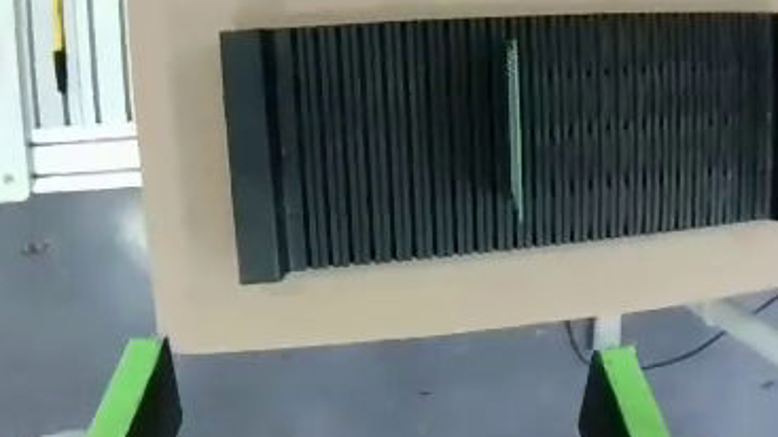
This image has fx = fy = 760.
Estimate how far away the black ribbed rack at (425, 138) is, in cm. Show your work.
Actual size ≈ 17.3 cm
Edge pixels: (515, 18), (533, 244)
Size in the image = √((533 - 515)² + (244 - 18)²) = 227 px
Depth = focal length × actual size / size in the image = 760 × 17.3 / 227 = 57.9 cm
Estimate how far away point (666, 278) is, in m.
0.61
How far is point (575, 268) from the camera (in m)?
0.60
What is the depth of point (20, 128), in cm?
65.3
